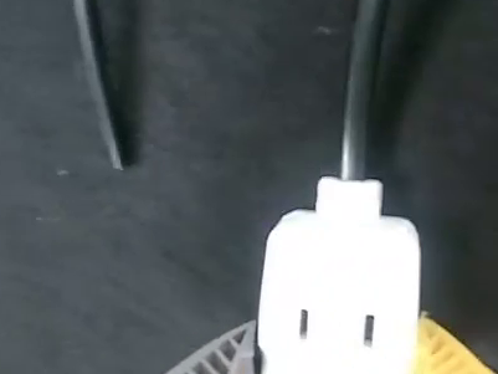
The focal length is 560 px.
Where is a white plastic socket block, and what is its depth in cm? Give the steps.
Pixel: (342, 262)
Edge pixels: (258, 316), (416, 332)
Size in the image = sqrt((416 - 258)^2 + (332 - 316)^2) = 159 px
Actual size ≈ 2.9 cm
Depth = focal length * actual size / size in the image = 560 * 2.9 / 159 = 10.2 cm
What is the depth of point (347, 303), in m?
0.101
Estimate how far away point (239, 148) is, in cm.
11.3
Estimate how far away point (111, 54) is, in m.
0.112
